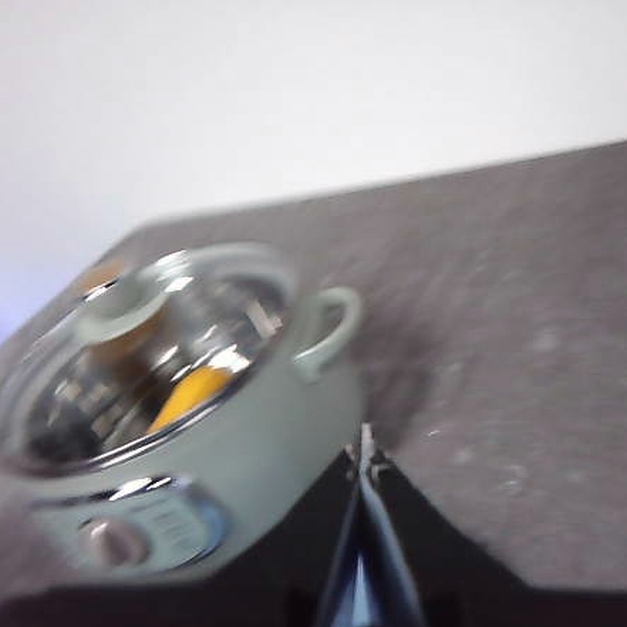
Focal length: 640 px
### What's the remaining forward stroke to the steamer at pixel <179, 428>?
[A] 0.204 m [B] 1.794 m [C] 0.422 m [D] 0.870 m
A

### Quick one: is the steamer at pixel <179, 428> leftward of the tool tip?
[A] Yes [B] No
A

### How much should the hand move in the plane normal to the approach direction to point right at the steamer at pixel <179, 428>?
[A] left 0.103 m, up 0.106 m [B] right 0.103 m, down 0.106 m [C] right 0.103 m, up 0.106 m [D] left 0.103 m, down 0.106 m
D

